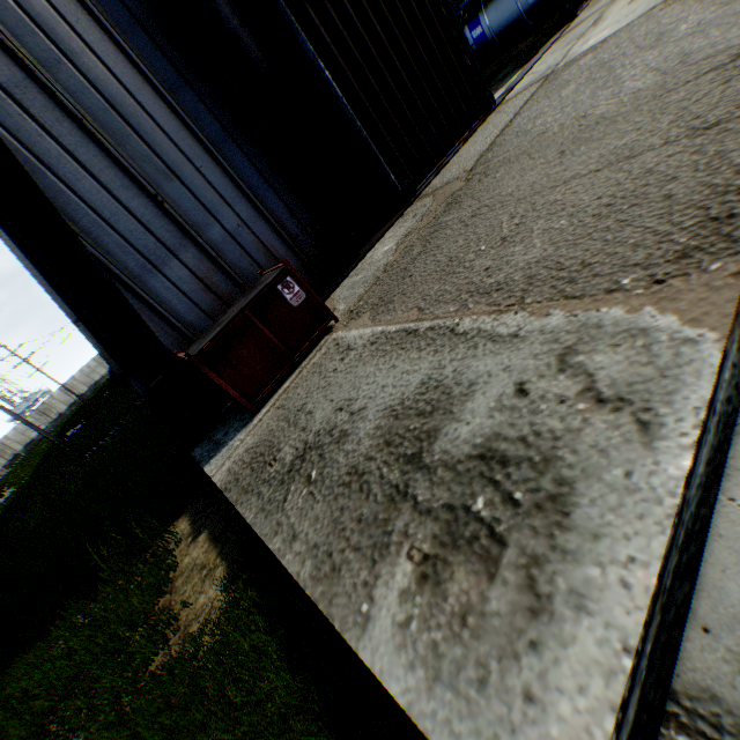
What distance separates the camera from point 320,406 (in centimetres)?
418

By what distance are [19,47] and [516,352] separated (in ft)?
24.2

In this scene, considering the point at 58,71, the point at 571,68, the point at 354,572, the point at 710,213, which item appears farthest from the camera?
the point at 571,68

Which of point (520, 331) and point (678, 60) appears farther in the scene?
point (678, 60)

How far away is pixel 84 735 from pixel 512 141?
32.5 ft

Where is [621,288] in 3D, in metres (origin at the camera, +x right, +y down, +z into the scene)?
(1.74, -0.56, 2.56)

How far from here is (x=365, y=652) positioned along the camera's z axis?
1.91 m

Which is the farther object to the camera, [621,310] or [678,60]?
[678,60]

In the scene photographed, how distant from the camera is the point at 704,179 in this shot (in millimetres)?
2807

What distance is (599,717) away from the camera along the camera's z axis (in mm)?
1253

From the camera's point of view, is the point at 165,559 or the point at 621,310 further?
the point at 165,559

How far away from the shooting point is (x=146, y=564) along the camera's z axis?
5.30 metres

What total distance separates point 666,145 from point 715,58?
178cm

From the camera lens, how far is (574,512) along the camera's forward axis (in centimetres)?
175

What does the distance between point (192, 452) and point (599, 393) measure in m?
5.70

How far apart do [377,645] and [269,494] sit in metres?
1.95

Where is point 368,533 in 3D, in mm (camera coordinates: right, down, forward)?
(-11, 1083, 2449)

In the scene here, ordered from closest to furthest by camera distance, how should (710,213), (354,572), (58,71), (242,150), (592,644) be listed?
(592,644) → (354,572) → (710,213) → (58,71) → (242,150)

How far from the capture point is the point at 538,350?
2.64 metres

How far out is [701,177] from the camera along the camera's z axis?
2.85m

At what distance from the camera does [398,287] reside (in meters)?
5.27

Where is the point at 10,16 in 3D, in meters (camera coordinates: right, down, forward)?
(-4.69, -4.62, 4.84)

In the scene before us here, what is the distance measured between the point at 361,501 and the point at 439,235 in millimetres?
4424
